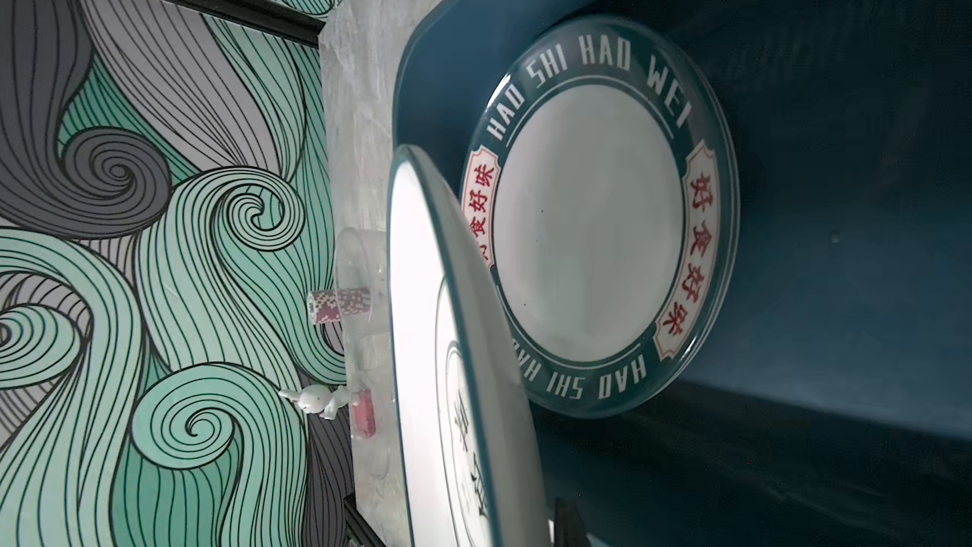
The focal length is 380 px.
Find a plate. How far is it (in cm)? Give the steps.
Pixel: (599, 190)
Endpoints: (545, 35), (671, 381)
Size in pixels = √((671 - 545)² + (381 - 35)²) = 368 px
Real size ≈ 18.2 cm
Depth = focal length × real size / size in pixels = 380 × 18.2 / 368 = 18.8 cm
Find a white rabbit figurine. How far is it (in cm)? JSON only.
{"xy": [312, 400], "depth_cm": 50.4}
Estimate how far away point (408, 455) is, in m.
0.220
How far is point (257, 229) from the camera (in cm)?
57.5
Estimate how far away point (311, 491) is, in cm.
65.4
